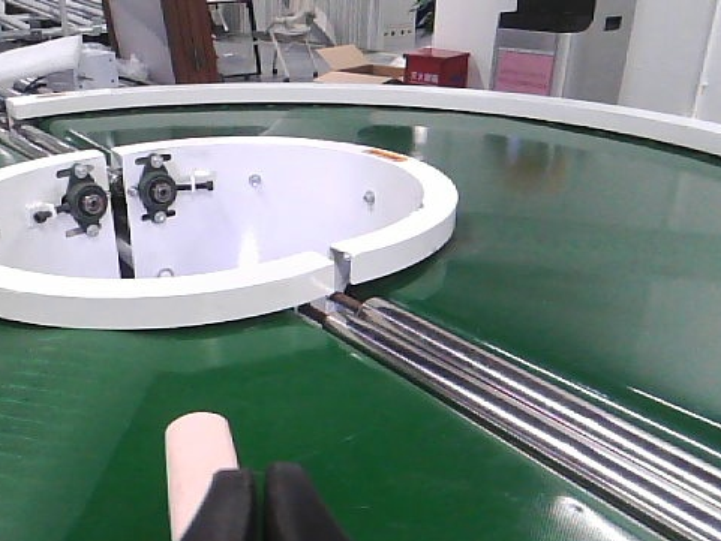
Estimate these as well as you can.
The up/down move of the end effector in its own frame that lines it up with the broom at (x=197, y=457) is 14.1 cm down.
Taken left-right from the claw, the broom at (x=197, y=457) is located 2.9 cm left.
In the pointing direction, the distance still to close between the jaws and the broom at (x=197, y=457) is 25.7 cm.
